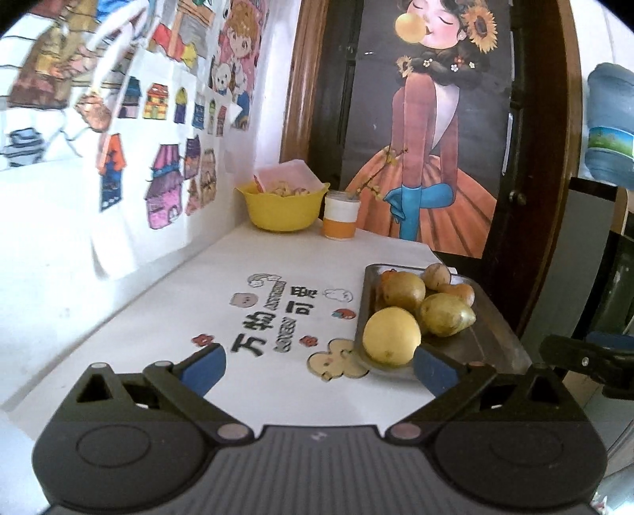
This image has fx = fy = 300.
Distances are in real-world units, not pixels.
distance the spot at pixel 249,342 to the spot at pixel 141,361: 109 millimeters
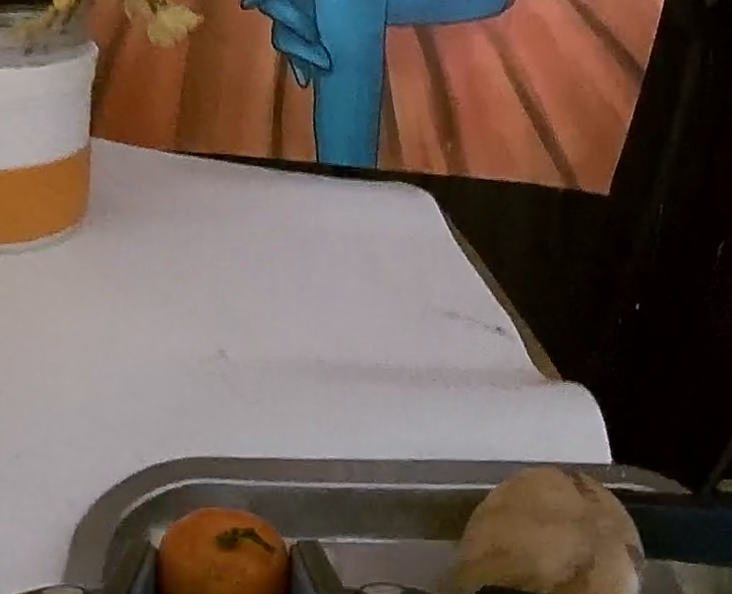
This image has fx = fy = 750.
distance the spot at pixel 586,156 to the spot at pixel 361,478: 662 millimeters
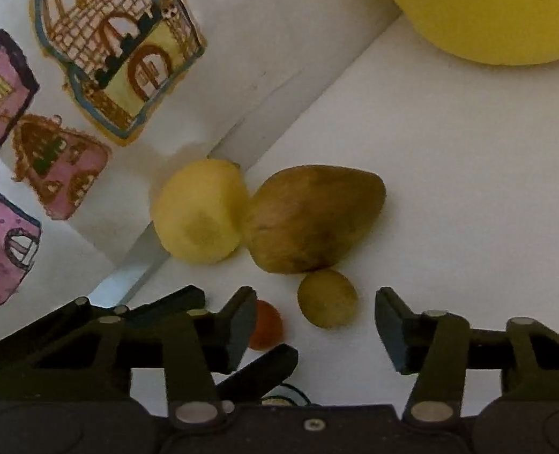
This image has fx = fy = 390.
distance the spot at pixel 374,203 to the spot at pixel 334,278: 41 millimeters
